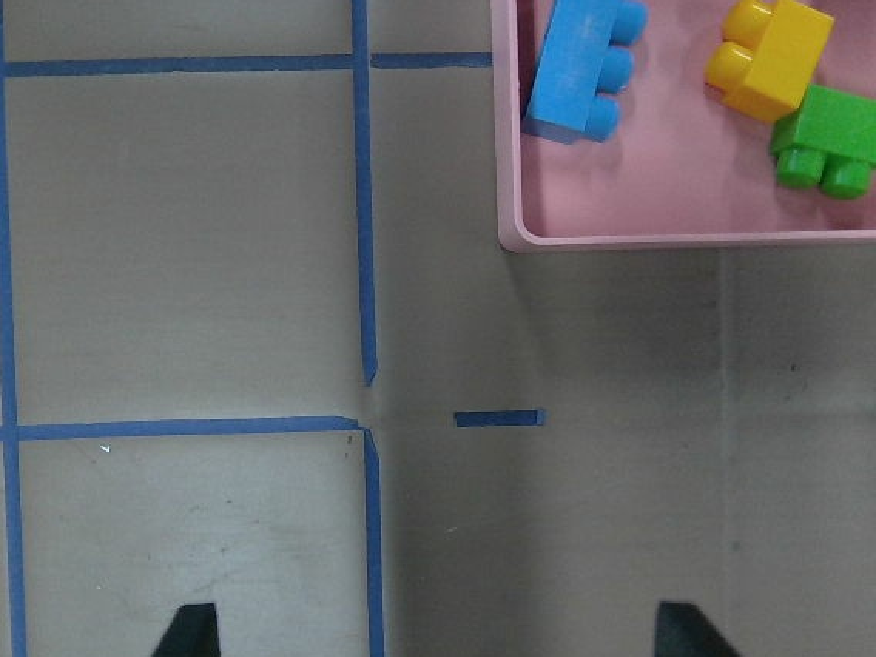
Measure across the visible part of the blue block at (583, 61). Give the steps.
Real span: about 5.9 cm
Edges: (541, 50), (629, 73)
Apparent span = sqrt((629 - 541)^2 + (73 - 50)^2) = 91 px
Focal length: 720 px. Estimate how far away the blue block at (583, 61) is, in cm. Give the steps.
Depth = focal length * real span / apparent span = 720 * 5.9 / 91 = 46.7 cm
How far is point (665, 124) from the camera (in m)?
0.469
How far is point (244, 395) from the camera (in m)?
0.476
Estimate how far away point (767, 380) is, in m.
0.481
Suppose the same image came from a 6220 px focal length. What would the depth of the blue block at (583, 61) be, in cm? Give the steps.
Depth = focal length * real span / apparent span = 6220 * 5.9 / 91 = 403.3 cm
